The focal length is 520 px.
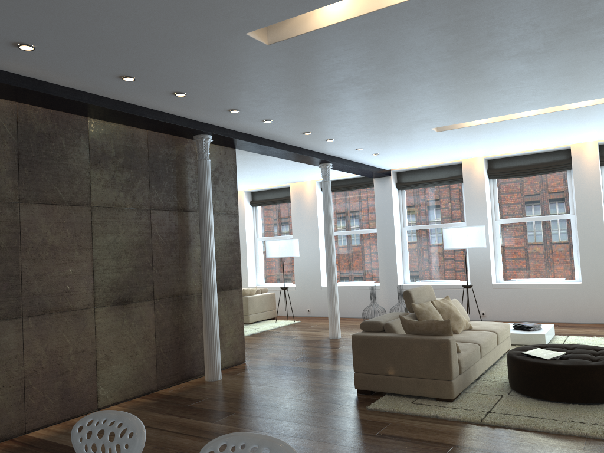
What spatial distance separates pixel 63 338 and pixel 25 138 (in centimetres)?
186

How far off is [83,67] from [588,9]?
3.76 meters

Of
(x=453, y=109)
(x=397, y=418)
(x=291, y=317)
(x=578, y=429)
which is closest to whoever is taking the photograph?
(x=578, y=429)

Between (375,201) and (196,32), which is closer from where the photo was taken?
(196,32)

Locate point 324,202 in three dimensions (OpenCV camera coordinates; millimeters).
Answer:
(369, -408, 8725)

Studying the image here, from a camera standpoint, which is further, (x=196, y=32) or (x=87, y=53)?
(x=87, y=53)

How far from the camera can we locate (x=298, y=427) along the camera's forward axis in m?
4.31

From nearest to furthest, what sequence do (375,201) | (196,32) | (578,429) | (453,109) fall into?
(196,32), (578,429), (453,109), (375,201)

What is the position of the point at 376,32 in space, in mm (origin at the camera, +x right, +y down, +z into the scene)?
(535, -1405, 3782)

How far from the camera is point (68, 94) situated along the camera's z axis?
15.1ft

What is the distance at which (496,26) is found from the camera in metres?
3.80

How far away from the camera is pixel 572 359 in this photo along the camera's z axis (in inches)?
183

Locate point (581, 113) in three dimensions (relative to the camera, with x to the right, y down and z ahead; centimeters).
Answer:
(352, -142, 659)

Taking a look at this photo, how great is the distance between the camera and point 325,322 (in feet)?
34.5

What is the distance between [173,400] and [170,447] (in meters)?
1.38

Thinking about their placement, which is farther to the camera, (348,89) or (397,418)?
(348,89)

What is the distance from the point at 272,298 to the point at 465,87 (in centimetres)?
727

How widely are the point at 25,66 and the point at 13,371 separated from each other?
8.29 feet

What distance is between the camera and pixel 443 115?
20.8 feet

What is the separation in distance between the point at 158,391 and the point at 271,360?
5.84ft

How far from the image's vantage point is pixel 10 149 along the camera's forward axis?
4568 millimetres

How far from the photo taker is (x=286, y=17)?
11.4 feet

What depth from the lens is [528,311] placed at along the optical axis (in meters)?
9.20
